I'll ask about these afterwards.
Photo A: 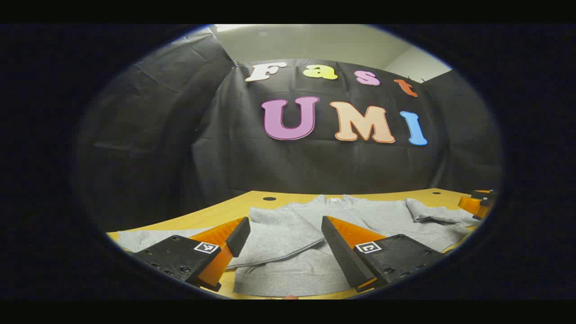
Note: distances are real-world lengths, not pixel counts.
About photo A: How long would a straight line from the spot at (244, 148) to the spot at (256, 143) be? Approximately 7.1 centimetres.
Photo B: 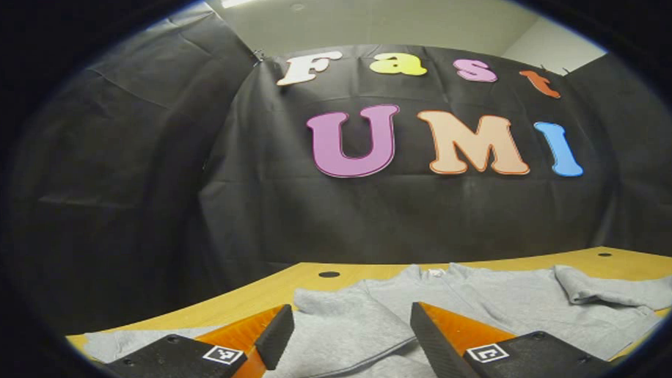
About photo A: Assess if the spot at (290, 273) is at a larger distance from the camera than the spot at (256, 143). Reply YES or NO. NO
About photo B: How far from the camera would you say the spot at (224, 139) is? Somewhere near 79.9 centimetres.
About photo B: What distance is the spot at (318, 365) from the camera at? Roughly 15.3 centimetres.
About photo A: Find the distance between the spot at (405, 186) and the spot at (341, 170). They're about 40.1 centimetres apart.
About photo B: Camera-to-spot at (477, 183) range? Approximately 65.1 centimetres.
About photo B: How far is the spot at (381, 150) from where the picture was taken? That's 70.4 centimetres.
